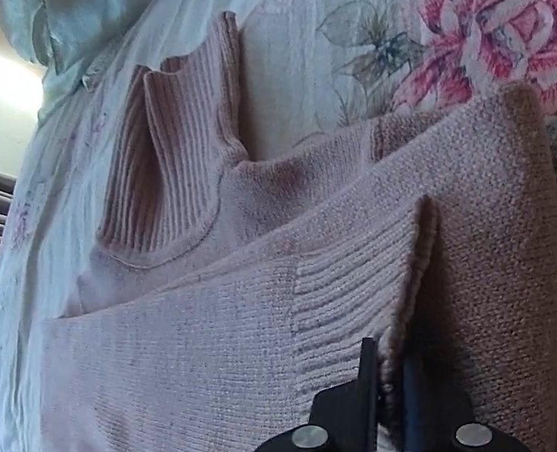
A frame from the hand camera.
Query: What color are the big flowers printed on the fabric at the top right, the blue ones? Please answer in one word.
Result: Pink
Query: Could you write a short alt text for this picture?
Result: A robot gripper holds the ribbed edge of a pale pink knit turtleneck lying on floral bedding.
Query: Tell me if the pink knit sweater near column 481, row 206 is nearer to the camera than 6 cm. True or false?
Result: False
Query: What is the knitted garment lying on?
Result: A light floral-print fabric
